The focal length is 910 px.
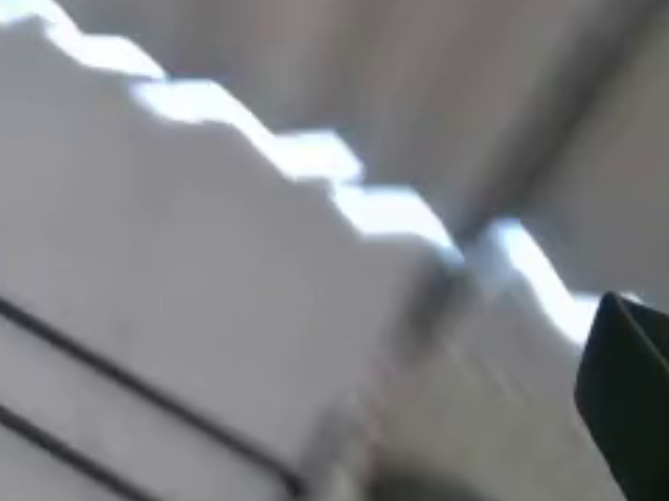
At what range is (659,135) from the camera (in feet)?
4.777

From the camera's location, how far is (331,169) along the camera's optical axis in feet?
5.308

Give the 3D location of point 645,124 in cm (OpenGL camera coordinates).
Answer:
(44.5, 18.1, -145.6)

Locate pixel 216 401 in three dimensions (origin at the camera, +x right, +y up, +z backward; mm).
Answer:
(-165, -207, -1232)

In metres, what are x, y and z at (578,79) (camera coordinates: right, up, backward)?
(0.337, 0.240, -1.408)

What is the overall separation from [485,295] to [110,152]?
2.143 feet

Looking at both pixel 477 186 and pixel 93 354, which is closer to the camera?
pixel 93 354

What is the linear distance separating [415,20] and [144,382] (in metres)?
0.684

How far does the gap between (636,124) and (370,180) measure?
1.380 feet

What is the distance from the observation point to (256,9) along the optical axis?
1546 millimetres

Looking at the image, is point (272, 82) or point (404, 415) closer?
point (404, 415)

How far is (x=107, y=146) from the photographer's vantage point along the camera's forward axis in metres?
1.472

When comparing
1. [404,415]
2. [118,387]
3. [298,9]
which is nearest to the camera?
[404,415]

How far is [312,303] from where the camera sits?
1.407 m

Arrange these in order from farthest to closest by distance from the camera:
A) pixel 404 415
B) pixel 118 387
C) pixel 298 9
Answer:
pixel 298 9, pixel 118 387, pixel 404 415

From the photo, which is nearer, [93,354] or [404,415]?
[404,415]

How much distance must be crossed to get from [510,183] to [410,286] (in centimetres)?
23.3

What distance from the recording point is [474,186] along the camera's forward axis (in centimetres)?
158.6

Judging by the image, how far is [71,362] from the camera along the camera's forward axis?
3.901 ft

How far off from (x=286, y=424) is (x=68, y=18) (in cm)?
87.9

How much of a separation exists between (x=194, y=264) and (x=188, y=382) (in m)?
0.214

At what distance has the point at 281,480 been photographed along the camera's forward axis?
118.4cm

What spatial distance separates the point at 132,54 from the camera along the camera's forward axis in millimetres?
1631
